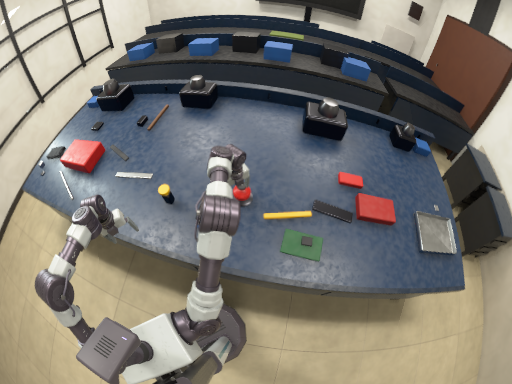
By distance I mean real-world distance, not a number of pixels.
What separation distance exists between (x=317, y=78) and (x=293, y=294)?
252.5 centimetres

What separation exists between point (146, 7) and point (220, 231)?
23.352 feet

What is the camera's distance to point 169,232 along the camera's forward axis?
107.2 centimetres

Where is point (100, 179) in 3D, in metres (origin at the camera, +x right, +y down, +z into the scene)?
(-1.166, -0.094, 1.244)

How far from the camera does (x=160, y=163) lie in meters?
1.335

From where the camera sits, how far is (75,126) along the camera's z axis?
1.611 metres

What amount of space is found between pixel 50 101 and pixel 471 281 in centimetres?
777.9

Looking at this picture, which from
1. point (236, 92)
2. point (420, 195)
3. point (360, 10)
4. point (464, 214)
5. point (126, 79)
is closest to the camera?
point (420, 195)

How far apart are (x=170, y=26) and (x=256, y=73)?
11.119ft

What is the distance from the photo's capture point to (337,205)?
1211 millimetres

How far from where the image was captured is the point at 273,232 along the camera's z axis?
3.623ft

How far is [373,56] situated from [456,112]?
2055mm

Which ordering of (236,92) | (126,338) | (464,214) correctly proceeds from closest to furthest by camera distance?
(126,338) → (236,92) → (464,214)

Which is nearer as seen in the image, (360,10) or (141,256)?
(141,256)

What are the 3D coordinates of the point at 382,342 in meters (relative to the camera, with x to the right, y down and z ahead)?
(1.243, 1.479, 1.378)

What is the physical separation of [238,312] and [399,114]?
339.9cm

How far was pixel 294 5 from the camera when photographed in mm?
3486

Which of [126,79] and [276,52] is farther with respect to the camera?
[126,79]

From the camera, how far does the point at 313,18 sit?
12.397 feet

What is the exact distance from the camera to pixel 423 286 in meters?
0.909

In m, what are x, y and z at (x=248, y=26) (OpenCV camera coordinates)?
(-0.163, -3.608, 3.497)

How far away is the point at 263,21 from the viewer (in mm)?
3349

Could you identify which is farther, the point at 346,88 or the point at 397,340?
the point at 346,88
